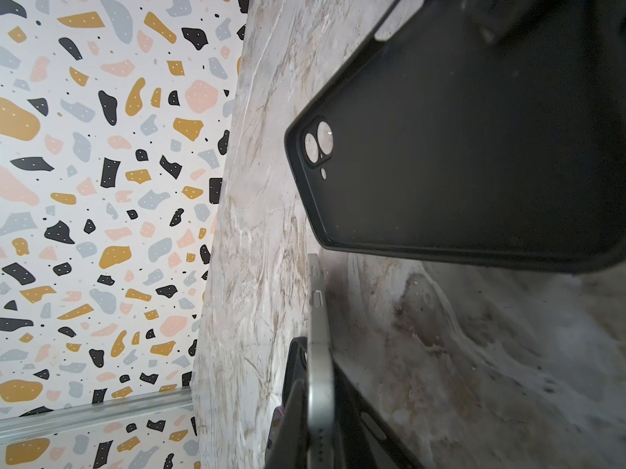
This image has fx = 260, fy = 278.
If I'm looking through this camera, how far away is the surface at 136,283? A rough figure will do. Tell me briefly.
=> The surface at 136,283 is at a depth of 59 cm.
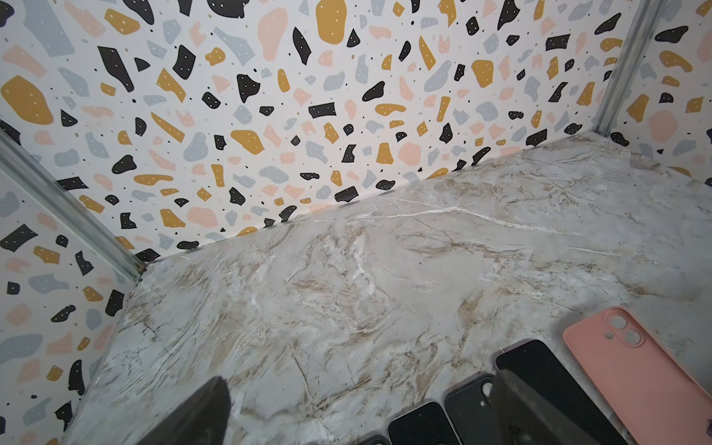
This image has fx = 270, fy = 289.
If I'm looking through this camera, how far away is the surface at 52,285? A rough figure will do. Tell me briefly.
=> The surface at 52,285 is at a depth of 48 cm.
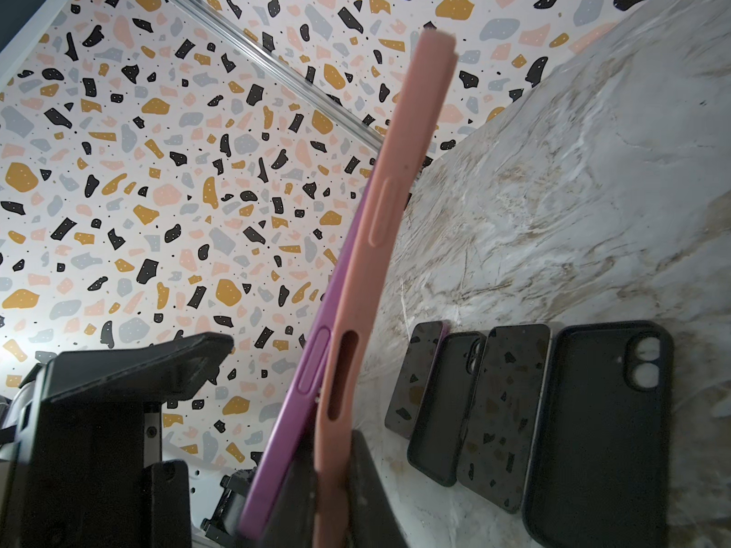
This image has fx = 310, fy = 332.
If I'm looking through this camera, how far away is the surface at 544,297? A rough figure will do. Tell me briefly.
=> The surface at 544,297 is at a depth of 32 cm.
